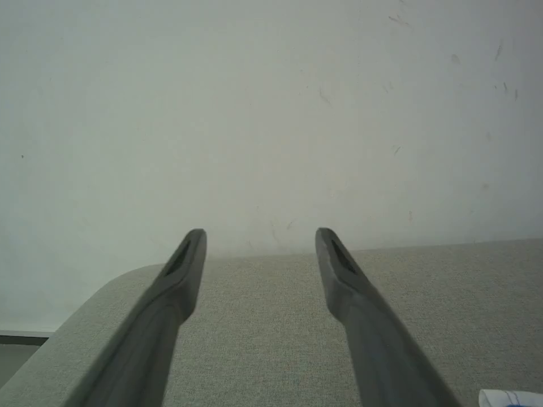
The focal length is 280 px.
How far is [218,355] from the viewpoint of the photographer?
0.917 ft

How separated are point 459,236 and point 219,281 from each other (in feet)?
1.517

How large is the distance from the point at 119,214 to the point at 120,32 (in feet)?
1.153

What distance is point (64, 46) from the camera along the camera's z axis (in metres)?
0.454

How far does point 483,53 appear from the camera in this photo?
0.396 meters

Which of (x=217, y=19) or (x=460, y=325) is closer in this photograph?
(x=460, y=325)

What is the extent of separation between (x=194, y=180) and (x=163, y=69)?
202 mm

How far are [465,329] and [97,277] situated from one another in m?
0.744

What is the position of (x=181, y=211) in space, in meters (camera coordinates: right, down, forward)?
(-0.186, 0.016, 0.575)

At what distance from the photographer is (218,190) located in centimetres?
54.5

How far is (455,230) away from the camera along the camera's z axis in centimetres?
53.2

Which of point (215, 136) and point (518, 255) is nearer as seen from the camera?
point (518, 255)

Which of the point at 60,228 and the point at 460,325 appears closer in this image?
the point at 460,325

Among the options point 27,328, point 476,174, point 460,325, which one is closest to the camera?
point 460,325

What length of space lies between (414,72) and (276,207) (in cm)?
32.6

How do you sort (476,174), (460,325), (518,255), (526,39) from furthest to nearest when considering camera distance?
(476,174) > (526,39) > (518,255) > (460,325)

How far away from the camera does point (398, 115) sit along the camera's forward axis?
449 millimetres

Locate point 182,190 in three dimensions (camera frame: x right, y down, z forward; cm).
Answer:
(-17.6, -2.7, 55.3)

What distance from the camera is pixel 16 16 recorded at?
1.447 feet

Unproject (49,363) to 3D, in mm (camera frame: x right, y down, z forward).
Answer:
(-262, 189, 318)

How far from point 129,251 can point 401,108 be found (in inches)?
24.73

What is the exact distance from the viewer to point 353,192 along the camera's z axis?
20.42 inches

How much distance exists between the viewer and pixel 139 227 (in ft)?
1.977
